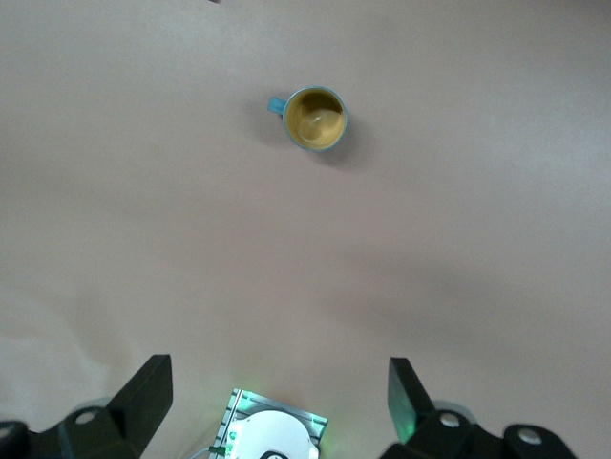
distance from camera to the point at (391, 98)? Around 54.9 cm.
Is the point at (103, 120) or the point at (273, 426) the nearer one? The point at (103, 120).
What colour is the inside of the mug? The inside of the mug is a yellowish brown.
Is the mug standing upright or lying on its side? Standing upright
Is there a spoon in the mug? No, there is no spoon in the mug.
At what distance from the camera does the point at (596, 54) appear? Around 51.6 cm.
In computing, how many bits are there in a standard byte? A standard byte has eight bits.
